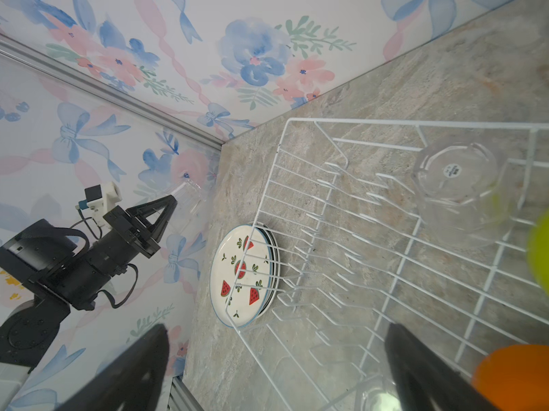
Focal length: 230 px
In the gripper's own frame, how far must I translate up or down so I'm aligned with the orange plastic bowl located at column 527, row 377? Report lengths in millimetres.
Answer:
The TCP, moving up or down in the gripper frame to center on the orange plastic bowl located at column 527, row 377, needs to go 104 millimeters down.
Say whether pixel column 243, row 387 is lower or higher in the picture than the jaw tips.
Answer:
In the picture, pixel column 243, row 387 appears lower than the jaw tips.
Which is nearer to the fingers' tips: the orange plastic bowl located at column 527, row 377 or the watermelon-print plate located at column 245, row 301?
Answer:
It would be the orange plastic bowl.
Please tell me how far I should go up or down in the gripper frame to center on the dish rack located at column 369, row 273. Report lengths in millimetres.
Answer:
The up/down move of the end effector in its own frame that lines it up with the dish rack located at column 369, row 273 is 153 millimeters down.
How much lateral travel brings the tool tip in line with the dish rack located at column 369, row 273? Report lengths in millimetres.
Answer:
My estimate is 141 millimeters right.
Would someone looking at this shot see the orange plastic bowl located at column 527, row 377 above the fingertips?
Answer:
No.
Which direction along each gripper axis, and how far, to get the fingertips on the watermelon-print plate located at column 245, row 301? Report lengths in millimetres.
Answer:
Go 62 millimeters left, 301 millimeters down and 289 millimeters forward.
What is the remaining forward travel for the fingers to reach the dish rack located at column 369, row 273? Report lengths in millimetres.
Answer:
The dish rack located at column 369, row 273 is 203 millimeters ahead.
